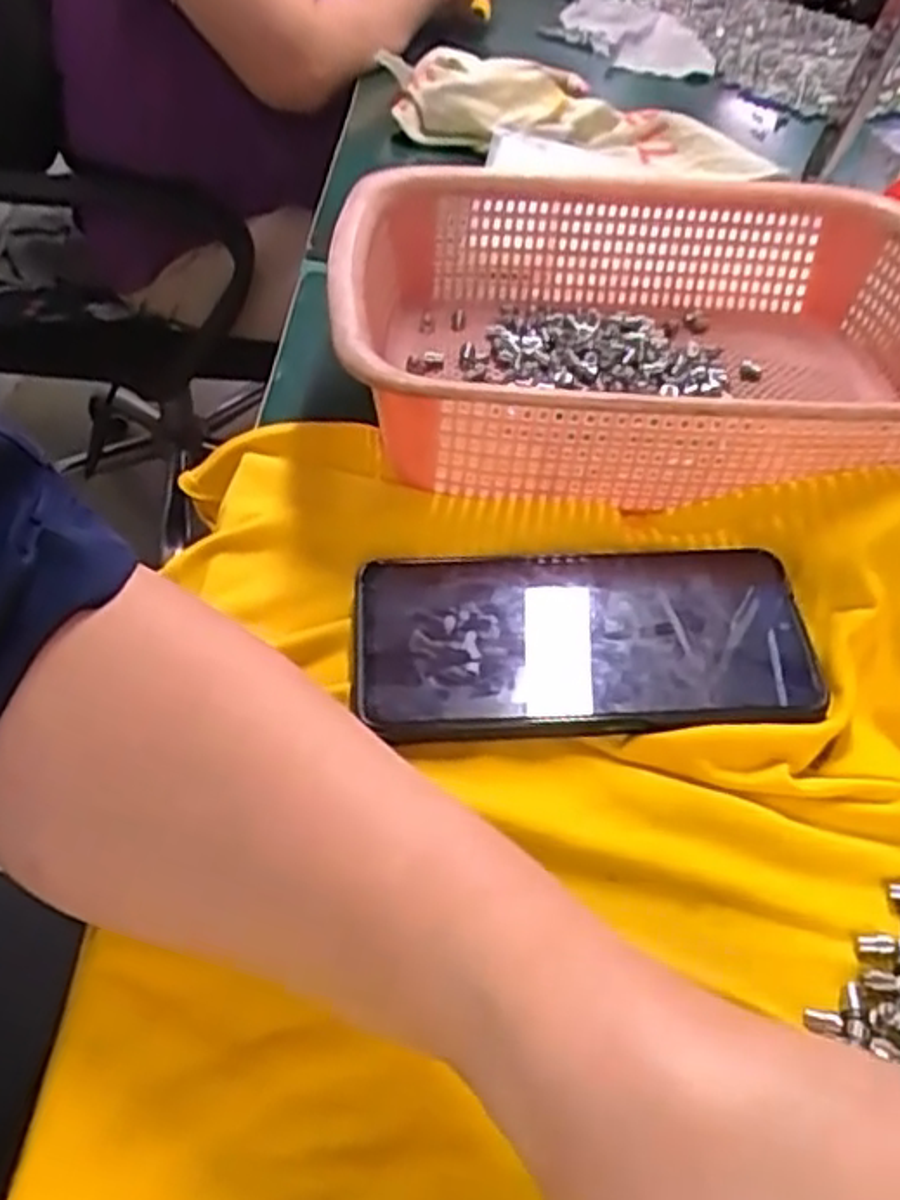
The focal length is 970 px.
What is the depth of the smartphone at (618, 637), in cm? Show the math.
Edges: (355, 652), (809, 640)
True span parallel to the image plane ~ 16.4 cm
Apparent span = sqrt((809 - 355)**2 + (652 - 640)**2) = 454 px
Depth = focal length * true span / apparent span = 970 * 16.4 / 454 = 35.0 cm
